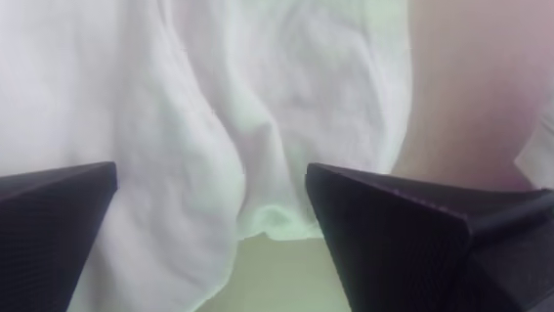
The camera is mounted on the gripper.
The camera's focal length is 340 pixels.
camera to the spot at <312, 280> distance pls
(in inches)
6.8 in

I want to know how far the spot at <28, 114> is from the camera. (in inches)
4.6 in

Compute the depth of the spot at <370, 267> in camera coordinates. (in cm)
8.3 cm

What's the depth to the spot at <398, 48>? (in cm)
12.5 cm

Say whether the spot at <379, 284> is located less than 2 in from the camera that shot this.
no

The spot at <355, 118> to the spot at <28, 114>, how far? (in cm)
13.7 cm

